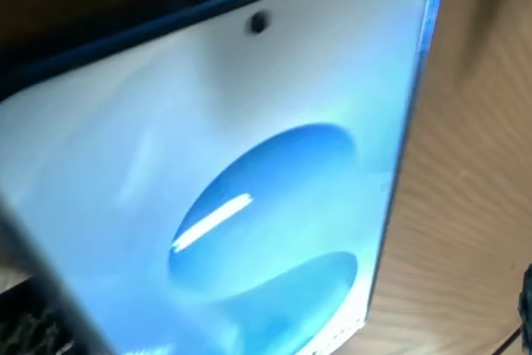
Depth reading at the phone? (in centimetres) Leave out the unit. 7.3
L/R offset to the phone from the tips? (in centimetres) 2.0 left
